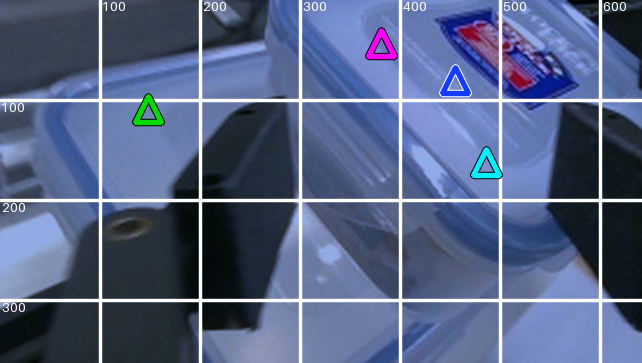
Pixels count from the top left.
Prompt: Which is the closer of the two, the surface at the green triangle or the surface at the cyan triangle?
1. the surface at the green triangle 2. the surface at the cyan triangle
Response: 2.

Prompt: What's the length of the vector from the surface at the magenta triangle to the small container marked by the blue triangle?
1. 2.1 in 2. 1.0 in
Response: 2.

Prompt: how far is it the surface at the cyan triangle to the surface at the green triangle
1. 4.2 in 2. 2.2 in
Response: 1.

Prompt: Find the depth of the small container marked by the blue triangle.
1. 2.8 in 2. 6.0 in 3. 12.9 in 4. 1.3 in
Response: 2.

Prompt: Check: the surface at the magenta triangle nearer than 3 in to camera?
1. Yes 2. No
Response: 2.

